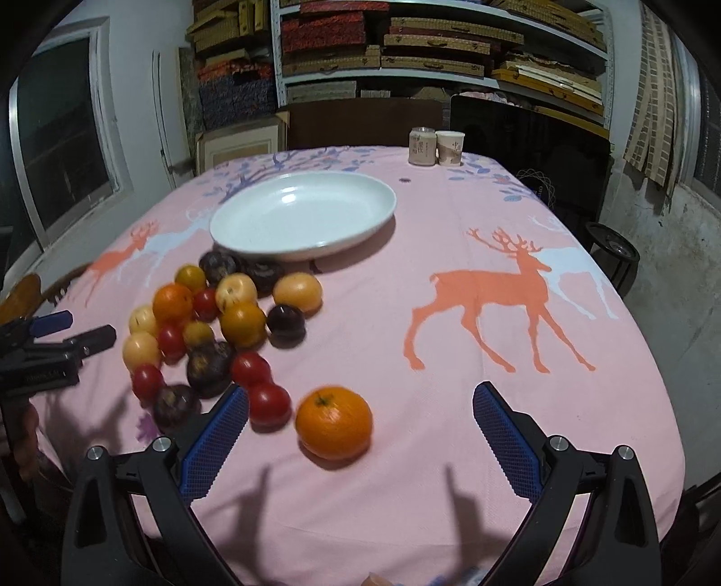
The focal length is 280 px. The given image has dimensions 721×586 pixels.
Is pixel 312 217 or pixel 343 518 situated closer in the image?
pixel 343 518

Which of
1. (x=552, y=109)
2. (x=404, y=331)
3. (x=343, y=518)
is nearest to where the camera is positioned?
(x=343, y=518)

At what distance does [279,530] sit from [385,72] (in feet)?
5.32

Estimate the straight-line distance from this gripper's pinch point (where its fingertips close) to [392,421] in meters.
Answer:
0.06

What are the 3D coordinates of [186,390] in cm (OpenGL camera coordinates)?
(-12.8, -6.1, -16.6)

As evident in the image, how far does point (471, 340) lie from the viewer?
217mm

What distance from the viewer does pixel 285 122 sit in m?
1.22

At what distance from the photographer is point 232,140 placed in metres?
1.29

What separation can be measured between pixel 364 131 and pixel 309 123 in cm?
30.9

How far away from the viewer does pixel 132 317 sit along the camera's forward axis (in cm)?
20.6

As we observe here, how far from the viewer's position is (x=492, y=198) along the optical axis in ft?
1.42

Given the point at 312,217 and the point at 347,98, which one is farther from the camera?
the point at 347,98

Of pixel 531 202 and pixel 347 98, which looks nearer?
pixel 531 202

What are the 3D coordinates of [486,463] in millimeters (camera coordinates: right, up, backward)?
(78, -98, -142)

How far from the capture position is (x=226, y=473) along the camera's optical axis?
0.14m

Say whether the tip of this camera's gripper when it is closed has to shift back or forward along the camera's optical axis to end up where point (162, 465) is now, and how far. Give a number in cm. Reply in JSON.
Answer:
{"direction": "back", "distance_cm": 7.7}

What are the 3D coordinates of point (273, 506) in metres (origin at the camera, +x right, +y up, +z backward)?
(-0.053, -0.117, -0.127)

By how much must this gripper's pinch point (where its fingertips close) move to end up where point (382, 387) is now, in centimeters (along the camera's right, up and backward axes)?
(1.3, -2.0, -6.1)

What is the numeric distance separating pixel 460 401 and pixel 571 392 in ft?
0.33

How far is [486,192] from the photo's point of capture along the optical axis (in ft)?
1.48

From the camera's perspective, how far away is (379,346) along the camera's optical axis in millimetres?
218

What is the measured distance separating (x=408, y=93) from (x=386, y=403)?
5.158 ft

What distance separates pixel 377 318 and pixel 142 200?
1621mm

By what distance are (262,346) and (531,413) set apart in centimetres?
21.9

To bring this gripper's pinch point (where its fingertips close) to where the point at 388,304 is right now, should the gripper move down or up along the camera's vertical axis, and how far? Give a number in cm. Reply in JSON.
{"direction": "up", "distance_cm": 3.9}

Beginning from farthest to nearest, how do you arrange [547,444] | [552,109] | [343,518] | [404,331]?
[552,109] → [404,331] → [343,518] → [547,444]

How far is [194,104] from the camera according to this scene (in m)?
1.18
